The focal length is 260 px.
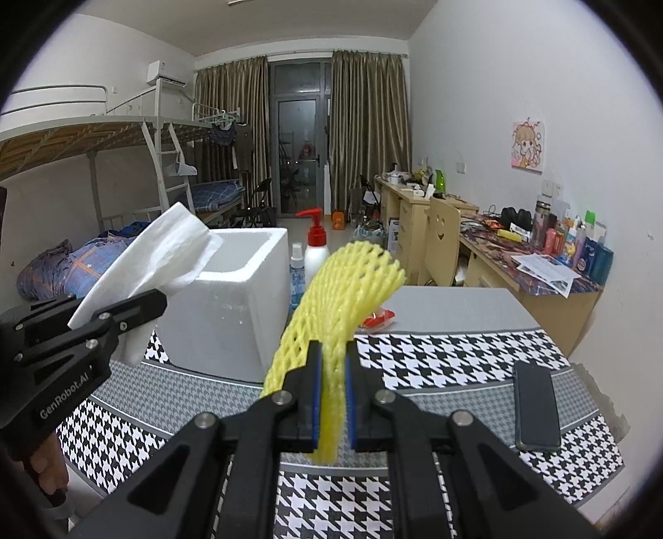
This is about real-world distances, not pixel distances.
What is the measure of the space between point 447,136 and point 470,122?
520mm

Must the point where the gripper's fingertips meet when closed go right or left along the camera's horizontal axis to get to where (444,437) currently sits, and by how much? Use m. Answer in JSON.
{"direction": "right", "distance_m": 0.031}

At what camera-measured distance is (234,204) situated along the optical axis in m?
3.154

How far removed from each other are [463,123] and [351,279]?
2.395 metres

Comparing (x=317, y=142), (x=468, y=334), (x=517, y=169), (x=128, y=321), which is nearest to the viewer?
(x=128, y=321)

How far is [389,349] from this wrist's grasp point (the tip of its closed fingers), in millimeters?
276

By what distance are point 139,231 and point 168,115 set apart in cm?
229.4

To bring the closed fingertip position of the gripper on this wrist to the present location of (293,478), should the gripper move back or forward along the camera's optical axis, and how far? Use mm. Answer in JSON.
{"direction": "forward", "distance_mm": 74}

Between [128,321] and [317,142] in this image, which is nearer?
[128,321]

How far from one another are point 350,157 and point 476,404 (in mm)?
3668

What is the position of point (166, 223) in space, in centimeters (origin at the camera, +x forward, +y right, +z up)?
(14.3, -11.3, 4.0)

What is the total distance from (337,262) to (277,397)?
3.46 inches

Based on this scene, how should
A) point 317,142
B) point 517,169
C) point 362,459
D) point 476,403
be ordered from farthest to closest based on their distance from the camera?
1. point 317,142
2. point 517,169
3. point 476,403
4. point 362,459

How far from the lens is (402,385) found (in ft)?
1.041

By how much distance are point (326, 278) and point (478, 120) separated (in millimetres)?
2142

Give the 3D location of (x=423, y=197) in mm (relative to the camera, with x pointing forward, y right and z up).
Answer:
(1785, 698, 648)

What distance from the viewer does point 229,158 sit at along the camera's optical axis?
10.946 ft

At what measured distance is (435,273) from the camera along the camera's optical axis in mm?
1238

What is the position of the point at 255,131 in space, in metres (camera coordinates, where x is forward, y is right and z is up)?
(3.176, -1.130, 2.241)

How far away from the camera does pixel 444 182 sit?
2.276 m

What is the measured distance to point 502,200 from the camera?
1.354m

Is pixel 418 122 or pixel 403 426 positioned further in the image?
pixel 418 122

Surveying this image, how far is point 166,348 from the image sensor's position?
306 mm

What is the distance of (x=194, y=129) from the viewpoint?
2.099 metres

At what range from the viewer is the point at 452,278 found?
1.051 meters

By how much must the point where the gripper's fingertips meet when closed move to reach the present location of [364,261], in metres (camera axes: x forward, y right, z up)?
(0.001, 0.015, 0.047)

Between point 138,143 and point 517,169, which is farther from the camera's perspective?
point 138,143
